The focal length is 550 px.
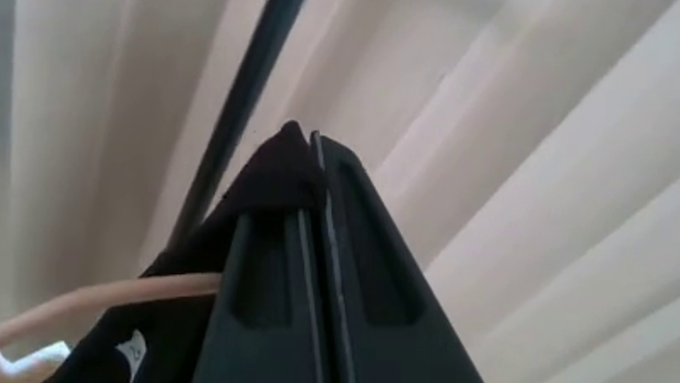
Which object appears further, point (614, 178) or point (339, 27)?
point (614, 178)

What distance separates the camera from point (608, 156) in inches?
29.69

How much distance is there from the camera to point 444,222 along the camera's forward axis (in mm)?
860

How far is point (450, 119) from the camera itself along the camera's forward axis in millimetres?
699

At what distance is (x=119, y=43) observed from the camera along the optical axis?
1.893 feet

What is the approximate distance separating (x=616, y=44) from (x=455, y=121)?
18.6 centimetres

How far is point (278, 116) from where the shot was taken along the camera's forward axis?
2.200 feet

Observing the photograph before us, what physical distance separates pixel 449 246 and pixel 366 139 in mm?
275

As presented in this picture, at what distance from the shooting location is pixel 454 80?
0.652 m

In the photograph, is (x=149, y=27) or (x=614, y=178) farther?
(x=614, y=178)

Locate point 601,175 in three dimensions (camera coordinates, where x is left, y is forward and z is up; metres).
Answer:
(-0.341, 0.776, 0.022)

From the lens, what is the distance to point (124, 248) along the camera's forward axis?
0.885 m

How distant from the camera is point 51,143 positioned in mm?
699

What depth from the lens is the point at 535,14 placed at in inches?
23.56

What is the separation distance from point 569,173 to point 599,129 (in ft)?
0.260

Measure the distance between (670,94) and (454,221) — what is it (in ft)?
1.034

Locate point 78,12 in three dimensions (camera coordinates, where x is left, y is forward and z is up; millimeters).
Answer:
(283, 552, 194)

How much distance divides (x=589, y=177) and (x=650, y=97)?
0.133m

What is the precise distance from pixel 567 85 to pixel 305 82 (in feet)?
0.999

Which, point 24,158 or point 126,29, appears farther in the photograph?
point 24,158

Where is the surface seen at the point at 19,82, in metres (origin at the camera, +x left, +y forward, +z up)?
(0.395, 0.619, 0.135)
